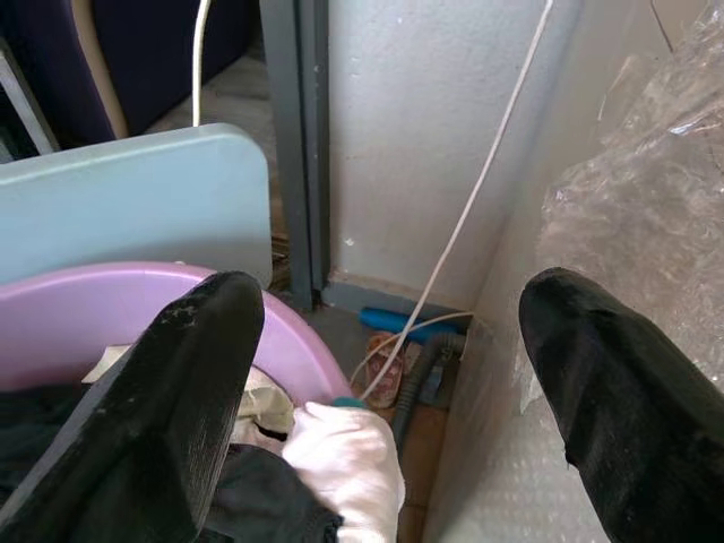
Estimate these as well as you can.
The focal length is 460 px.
Is it the case that the point at (181, 178) is closer to the camera than the point at (182, 493)? True or false?
false

What's the camera's distance to the point at (416, 36)?
roughly 64.4 cm

Is the gap between the camera and the point at (524, 484) smaller than 70 cm? True or false?
true

Next: the point at (299, 338) or the point at (170, 362), which is closer to the camera?
the point at (170, 362)

Depth to the point at (238, 466), please.
roughly 27.7 cm

Based on this photo, what's the distance between the point at (170, 362) and the point at (299, 338)?
roughly 23.6 cm

Determine the distance from the point at (238, 466) to the point at (181, 178).
roughly 22.4 cm

